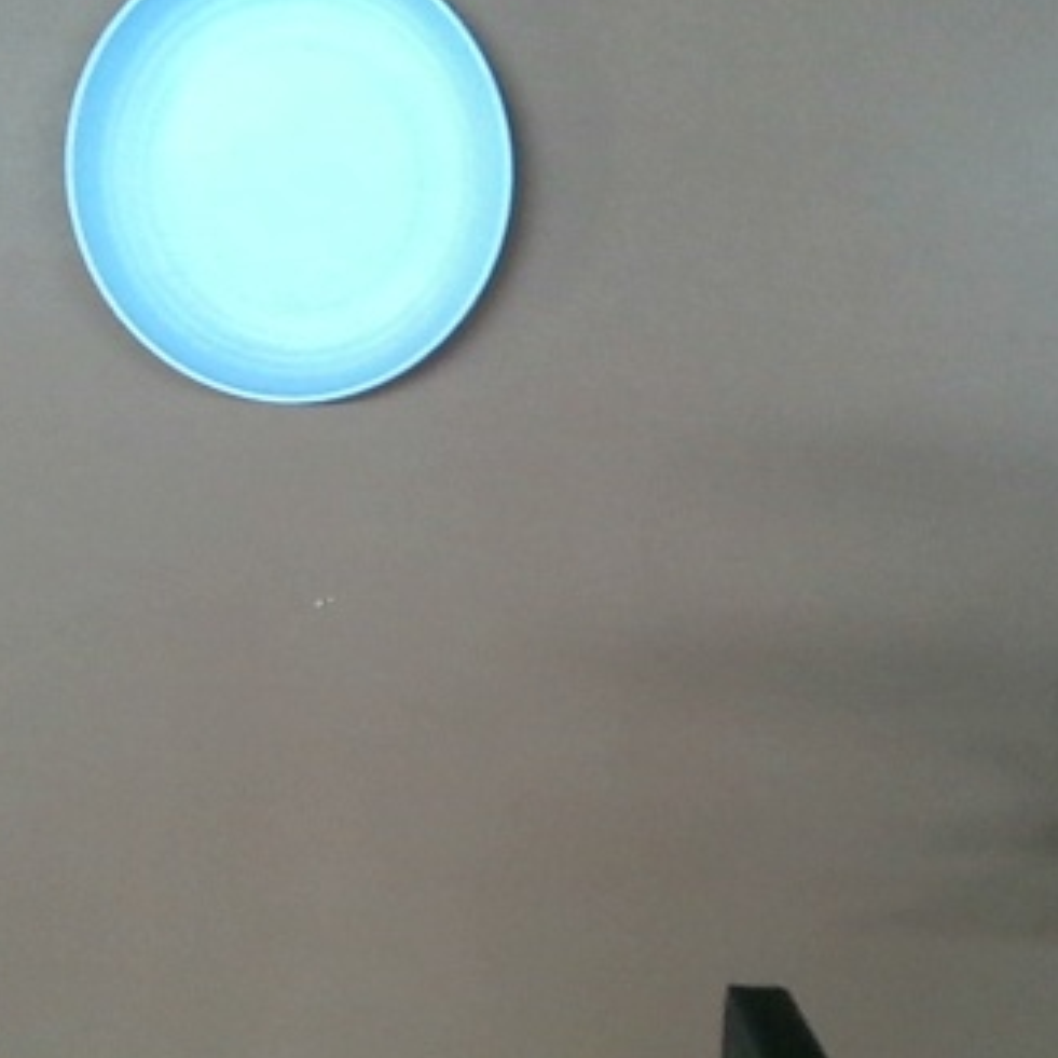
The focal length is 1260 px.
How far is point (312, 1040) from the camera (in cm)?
68.9
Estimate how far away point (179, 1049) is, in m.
0.697
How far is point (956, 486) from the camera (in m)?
0.591
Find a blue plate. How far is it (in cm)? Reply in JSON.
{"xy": [289, 131], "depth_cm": 56.7}
